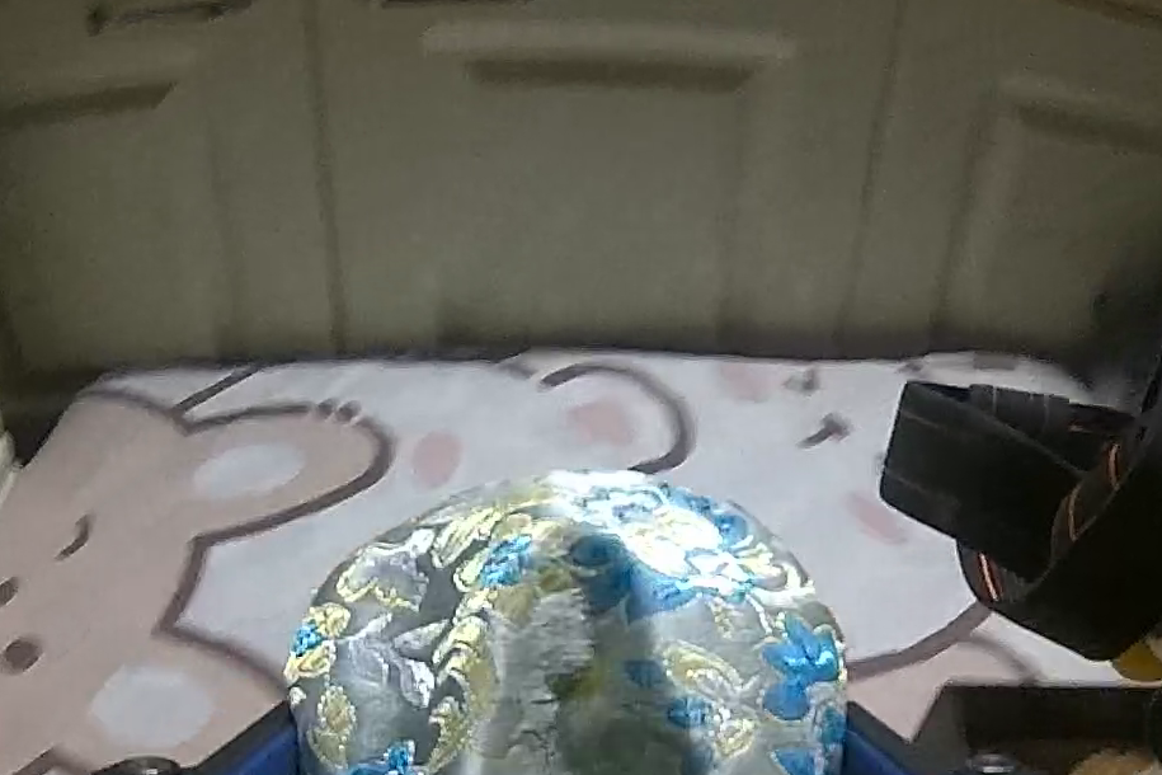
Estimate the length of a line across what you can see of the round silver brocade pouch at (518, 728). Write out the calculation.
Actual size ≈ 7.8 cm
Endpoints: (297, 737), (846, 717)
Size in the image = √((846 − 297)² + (737 − 717)²) = 549 px
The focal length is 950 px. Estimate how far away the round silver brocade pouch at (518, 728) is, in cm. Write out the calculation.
Depth = focal length × actual size ÷ size in the image = 950 × 7.8 ÷ 549 = 13.5 cm
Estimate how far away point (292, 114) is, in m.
0.52
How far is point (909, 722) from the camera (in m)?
0.42
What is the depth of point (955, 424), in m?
0.16
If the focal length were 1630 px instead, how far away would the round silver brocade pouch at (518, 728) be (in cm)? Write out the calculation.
Depth = focal length × actual size ÷ size in the image = 1630 × 7.8 ÷ 549 = 23.2 cm
